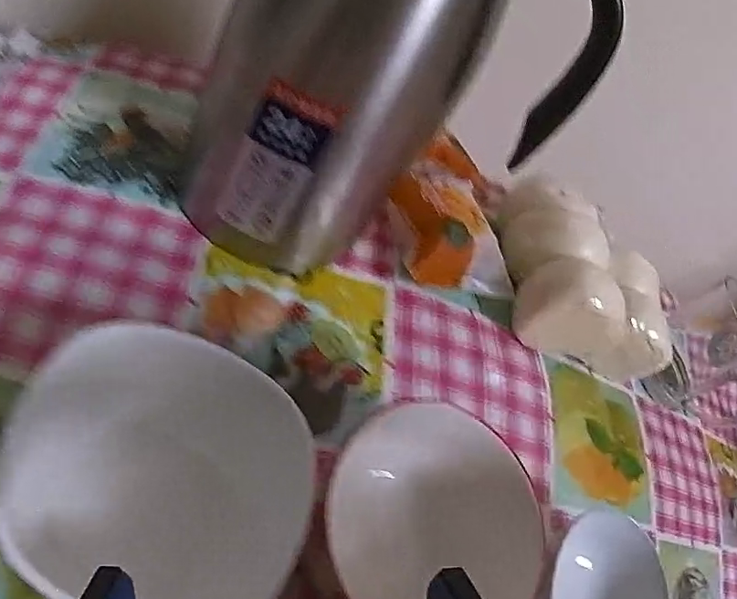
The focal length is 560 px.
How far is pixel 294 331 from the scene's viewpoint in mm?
309

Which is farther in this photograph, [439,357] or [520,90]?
[520,90]

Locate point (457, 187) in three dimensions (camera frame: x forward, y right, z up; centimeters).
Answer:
(39.5, 6.5, 8.1)

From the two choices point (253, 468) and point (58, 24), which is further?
point (58, 24)

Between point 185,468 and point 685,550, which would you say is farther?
point 685,550

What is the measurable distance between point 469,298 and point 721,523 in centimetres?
33.5

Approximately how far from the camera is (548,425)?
14.41 inches

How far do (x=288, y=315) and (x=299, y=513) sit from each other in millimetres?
143

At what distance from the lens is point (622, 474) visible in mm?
381

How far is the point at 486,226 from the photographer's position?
38.3cm

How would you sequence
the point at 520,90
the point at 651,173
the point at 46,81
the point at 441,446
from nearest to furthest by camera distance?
the point at 441,446 → the point at 46,81 → the point at 520,90 → the point at 651,173

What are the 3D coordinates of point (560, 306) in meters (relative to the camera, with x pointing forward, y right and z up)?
(0.358, 0.127, 0.000)

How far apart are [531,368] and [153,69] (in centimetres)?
35.6

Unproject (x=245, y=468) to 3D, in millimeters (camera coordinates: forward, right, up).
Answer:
(224, -52, -71)

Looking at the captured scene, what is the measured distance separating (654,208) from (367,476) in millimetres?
465

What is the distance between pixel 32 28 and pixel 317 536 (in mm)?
449

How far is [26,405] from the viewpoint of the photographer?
0.529 ft

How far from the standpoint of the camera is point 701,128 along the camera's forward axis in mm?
466

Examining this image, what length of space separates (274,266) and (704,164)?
1.504 feet

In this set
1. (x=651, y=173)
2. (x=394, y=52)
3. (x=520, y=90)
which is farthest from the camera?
(x=651, y=173)

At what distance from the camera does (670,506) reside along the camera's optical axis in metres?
0.40

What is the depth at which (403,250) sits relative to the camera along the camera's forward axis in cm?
37.6

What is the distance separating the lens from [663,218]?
21.80 inches
